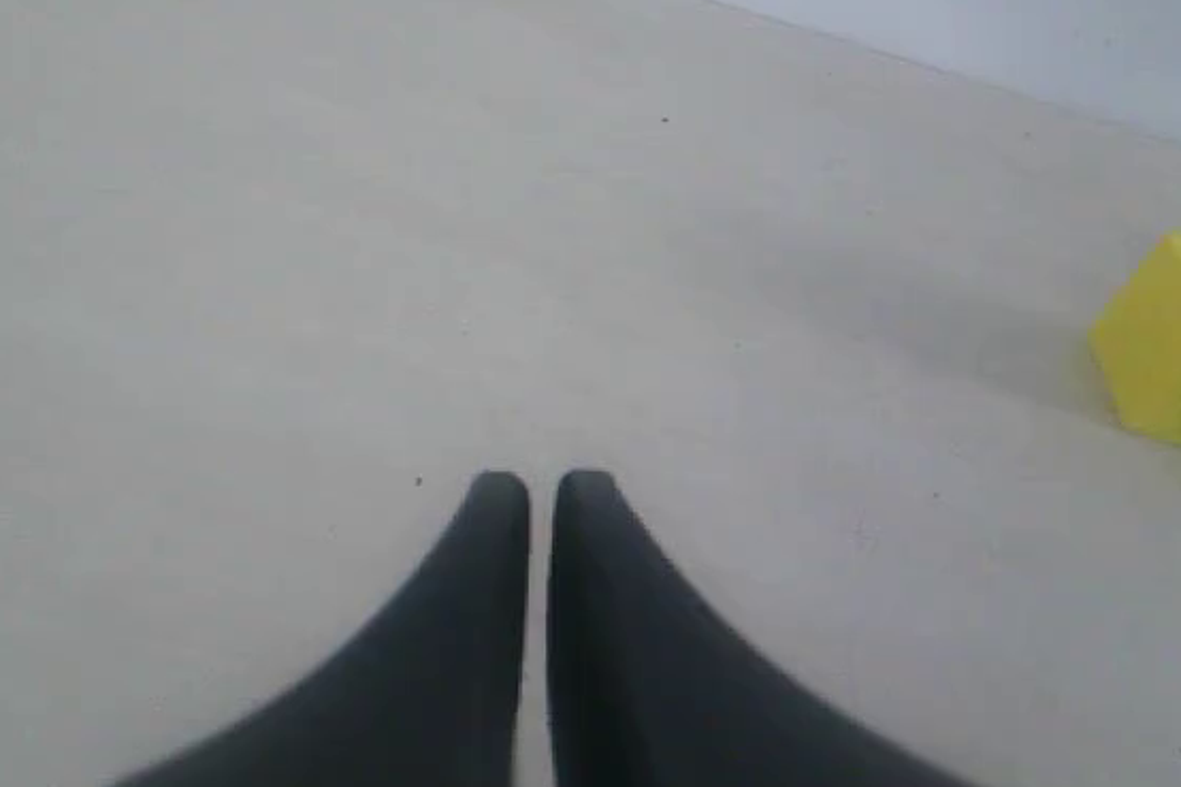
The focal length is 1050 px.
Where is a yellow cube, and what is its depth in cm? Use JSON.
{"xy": [1177, 344], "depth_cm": 40.2}
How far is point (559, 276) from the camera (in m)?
0.411
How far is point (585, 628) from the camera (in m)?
0.086
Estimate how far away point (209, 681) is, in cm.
25.7
